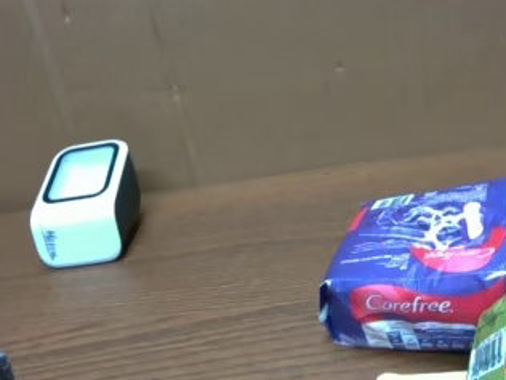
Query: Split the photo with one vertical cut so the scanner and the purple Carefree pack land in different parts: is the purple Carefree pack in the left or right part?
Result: right
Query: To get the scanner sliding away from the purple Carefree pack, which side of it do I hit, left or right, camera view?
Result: right
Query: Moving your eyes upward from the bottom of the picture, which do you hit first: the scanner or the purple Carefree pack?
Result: the purple Carefree pack
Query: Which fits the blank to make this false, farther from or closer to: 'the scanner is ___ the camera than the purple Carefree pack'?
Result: closer to
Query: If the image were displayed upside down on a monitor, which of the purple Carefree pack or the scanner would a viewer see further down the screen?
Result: the scanner
